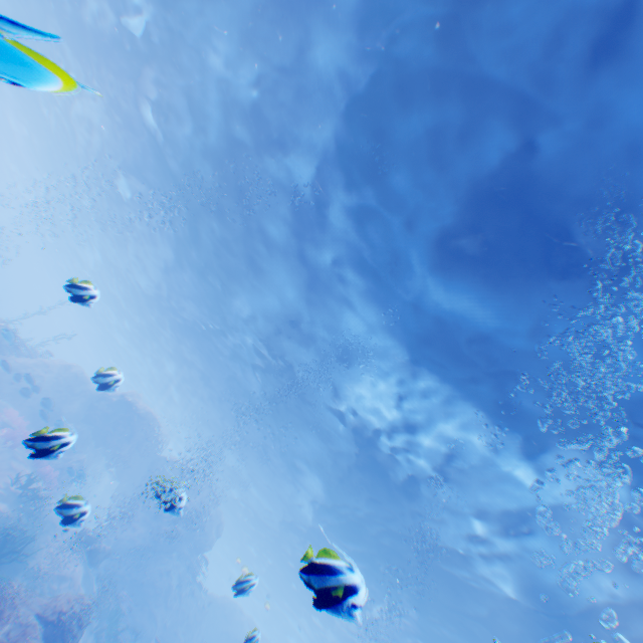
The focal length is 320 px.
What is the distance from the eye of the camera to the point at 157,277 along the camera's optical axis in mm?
24328

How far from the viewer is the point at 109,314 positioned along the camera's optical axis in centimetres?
3900

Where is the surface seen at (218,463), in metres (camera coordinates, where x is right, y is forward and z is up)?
(-10.46, 32.66, -14.44)

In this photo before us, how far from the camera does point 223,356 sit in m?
21.9

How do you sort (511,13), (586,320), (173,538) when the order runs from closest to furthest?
(511,13) < (586,320) < (173,538)

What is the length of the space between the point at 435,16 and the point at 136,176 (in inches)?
759

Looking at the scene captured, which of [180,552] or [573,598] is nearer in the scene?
[573,598]

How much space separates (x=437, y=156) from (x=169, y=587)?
91.4 ft

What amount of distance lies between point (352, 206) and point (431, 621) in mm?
21783

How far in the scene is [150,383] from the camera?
38594mm

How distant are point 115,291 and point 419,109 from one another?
34.8 m

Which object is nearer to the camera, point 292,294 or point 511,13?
point 511,13

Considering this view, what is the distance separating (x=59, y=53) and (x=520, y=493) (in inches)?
1347

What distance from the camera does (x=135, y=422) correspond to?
901 inches

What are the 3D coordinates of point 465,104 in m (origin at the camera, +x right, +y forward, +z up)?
(3.41, 7.60, 5.12)

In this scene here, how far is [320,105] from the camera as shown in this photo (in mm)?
10047

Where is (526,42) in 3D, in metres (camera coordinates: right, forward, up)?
(4.17, 6.52, 5.66)

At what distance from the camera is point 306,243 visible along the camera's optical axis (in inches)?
501

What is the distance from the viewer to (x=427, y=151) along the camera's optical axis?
8531 millimetres

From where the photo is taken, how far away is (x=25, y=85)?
0.68m

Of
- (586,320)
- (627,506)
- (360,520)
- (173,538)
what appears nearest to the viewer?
(586,320)

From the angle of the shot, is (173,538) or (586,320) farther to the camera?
(173,538)

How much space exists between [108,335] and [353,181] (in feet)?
149
